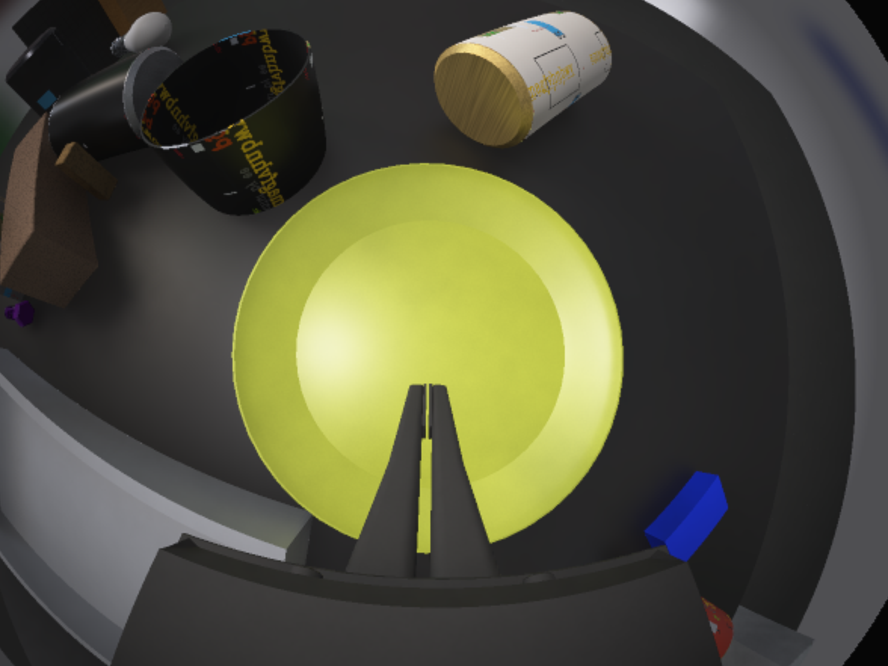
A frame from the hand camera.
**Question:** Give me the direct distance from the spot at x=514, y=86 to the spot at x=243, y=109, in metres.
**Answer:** 0.169

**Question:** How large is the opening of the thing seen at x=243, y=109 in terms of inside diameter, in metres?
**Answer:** 0.089

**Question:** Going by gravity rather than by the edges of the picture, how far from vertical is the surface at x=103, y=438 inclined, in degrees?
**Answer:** 0

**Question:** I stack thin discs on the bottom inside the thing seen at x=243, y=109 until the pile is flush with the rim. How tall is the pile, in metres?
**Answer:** 0.065

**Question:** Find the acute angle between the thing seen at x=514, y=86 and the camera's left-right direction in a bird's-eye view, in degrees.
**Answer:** 47

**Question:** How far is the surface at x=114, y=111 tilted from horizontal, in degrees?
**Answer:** 56

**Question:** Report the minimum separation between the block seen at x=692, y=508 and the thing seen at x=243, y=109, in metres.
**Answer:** 0.278

